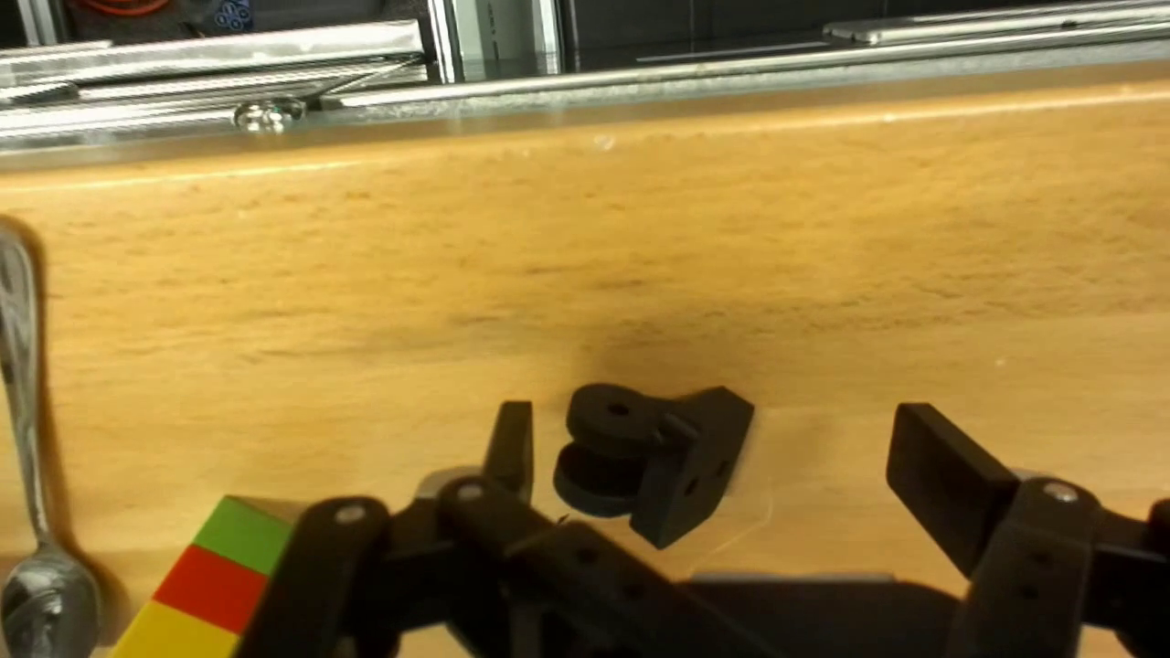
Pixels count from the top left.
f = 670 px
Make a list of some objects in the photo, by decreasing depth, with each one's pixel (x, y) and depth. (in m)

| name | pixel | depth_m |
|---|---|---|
| metal spoon | [50, 602] | 0.201 |
| colorful striped block | [201, 608] | 0.169 |
| black plastic bracket | [668, 465] | 0.163 |

